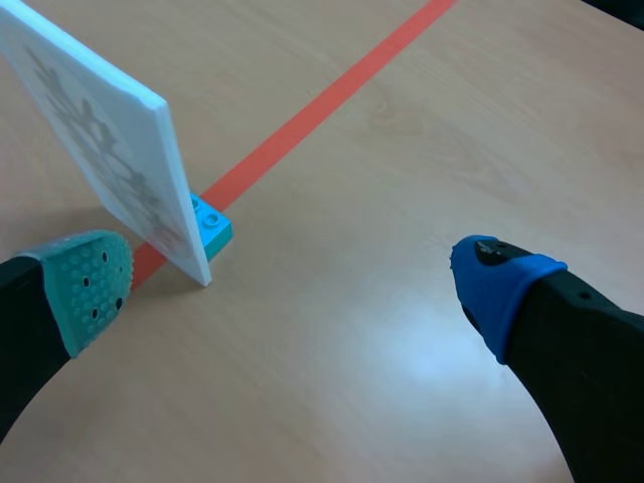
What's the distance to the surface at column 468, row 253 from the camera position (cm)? The camera is 10.1 cm from the surface at column 468, row 253.
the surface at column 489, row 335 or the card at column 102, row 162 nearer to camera The surface at column 489, row 335 is closer.
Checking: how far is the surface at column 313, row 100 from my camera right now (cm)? I'd estimate 32.0 cm.
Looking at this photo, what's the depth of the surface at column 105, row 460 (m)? Roughly 0.199 m from the viewpoint.
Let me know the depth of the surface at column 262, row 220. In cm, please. It's roughly 26.8 cm from the lens.
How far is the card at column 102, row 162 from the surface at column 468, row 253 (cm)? 17.0 cm or so.
